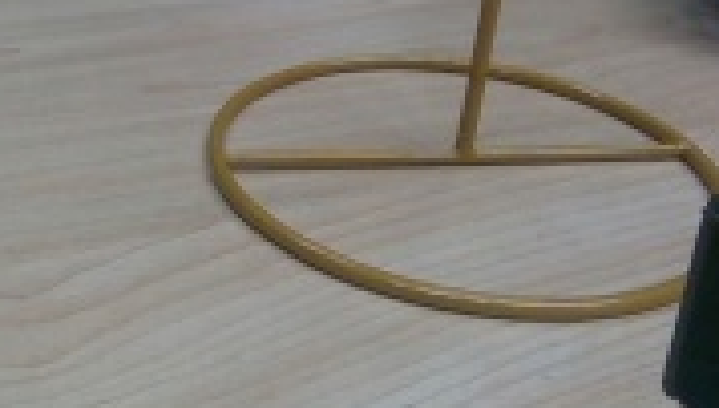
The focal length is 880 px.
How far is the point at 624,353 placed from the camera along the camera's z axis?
22.2 centimetres

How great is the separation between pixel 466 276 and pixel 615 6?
26.1 cm

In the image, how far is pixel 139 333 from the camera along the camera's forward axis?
202 millimetres

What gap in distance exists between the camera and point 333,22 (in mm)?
402

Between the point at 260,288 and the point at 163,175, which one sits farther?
the point at 163,175

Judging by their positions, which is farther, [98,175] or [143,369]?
[98,175]

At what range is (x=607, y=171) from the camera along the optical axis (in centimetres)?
30.1

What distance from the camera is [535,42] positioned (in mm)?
400

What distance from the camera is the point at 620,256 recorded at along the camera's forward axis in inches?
10.15

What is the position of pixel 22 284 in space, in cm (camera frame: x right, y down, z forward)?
(-8.5, 2.1, 21.0)

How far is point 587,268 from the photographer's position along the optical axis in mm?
252

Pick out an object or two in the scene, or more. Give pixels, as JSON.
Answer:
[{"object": "yellow wire hat stand", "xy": [470, 139]}]

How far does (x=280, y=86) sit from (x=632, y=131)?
0.123 m

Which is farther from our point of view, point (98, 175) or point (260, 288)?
point (98, 175)

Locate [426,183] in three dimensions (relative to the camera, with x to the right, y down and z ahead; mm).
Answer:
(19, -6, 281)

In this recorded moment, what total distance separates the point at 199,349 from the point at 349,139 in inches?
4.75

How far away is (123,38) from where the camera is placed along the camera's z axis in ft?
1.177

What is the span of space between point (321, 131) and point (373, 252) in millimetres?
73
